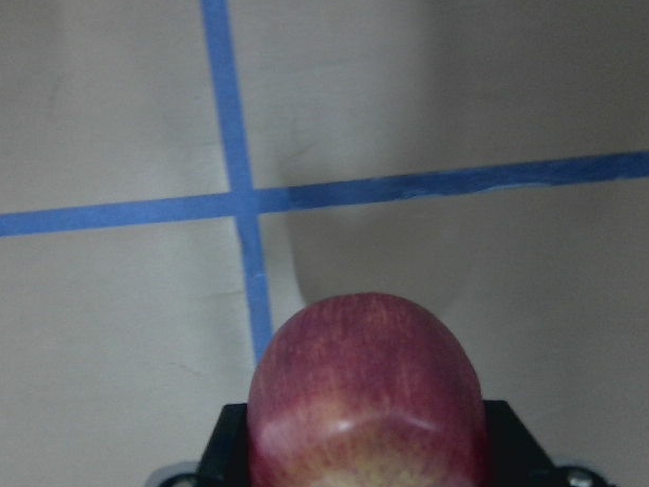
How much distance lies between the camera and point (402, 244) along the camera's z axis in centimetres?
20.1

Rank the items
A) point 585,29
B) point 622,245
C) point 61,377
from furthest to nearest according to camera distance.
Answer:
point 61,377 > point 622,245 > point 585,29

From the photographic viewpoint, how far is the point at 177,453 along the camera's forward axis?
0.801ft

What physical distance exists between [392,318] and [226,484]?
6.0cm

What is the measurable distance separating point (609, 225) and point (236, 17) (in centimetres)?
16.2

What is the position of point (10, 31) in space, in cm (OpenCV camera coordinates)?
(-11.9, -8.0, 18.7)

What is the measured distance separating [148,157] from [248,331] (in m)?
0.085

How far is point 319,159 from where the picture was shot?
0.193 m

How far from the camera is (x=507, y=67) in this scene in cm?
17.7

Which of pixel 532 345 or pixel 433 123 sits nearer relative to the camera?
pixel 433 123

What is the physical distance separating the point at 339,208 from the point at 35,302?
0.475ft

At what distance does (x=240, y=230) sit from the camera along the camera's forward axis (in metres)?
0.205

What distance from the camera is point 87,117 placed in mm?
195

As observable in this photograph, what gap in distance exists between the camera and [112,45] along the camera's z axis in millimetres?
185

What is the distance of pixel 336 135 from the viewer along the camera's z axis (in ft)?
0.622

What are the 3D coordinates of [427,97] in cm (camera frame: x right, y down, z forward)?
(3.8, -5.4, 18.3)

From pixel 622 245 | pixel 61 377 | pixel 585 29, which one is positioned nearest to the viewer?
pixel 585 29

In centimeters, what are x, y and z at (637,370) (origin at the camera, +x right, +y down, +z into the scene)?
(13.4, 5.4, 21.1)

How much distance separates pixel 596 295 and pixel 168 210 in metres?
0.179

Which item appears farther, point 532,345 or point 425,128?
point 532,345

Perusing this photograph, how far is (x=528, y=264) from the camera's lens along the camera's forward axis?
0.655ft

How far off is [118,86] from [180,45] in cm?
3.0
